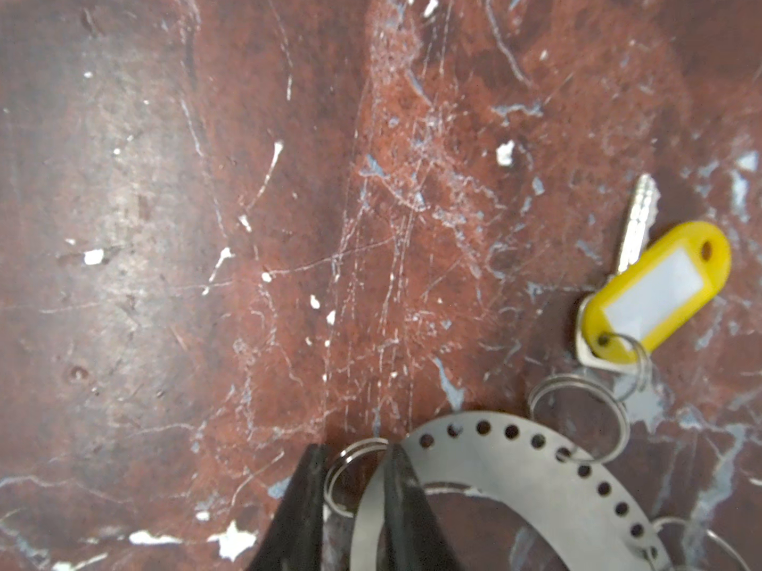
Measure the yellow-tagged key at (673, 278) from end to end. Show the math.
True span ≈ 4.9 cm
Opposite edges: (592, 350), (723, 235)
Apparent span = sqrt((723 - 592)^2 + (350 - 235)^2) = 174 px
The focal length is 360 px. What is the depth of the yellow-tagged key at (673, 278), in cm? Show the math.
Distance = focal length * true span / apparent span = 360 * 4.9 / 174 = 10.1 cm
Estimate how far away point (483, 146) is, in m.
0.100
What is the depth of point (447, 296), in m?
0.102
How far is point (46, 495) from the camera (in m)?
0.098
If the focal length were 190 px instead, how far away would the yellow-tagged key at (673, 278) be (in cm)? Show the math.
Distance = focal length * true span / apparent span = 190 * 4.9 / 174 = 5.4 cm
